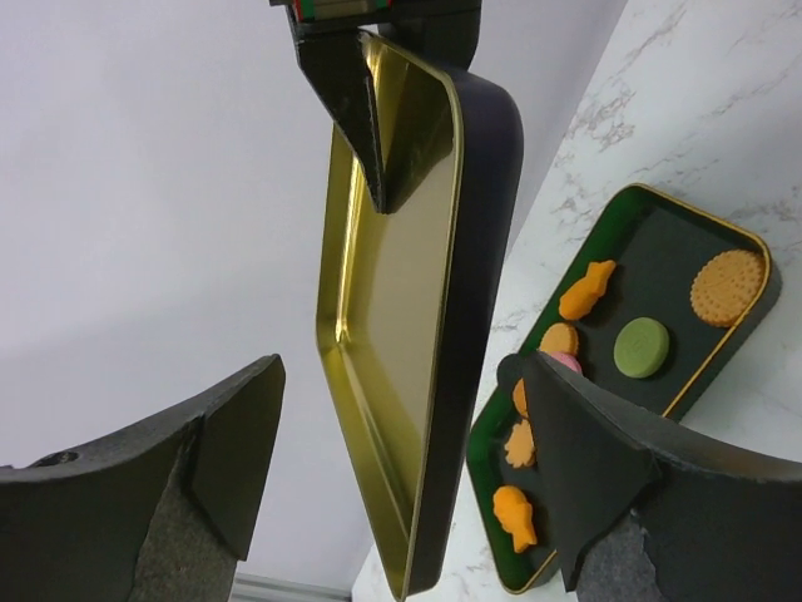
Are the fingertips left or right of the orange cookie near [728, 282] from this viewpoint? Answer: left
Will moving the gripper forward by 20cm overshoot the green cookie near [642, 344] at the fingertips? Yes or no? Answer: Yes.
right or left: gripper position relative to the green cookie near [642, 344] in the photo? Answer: left
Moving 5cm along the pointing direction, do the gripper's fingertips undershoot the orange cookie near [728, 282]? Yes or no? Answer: Yes.
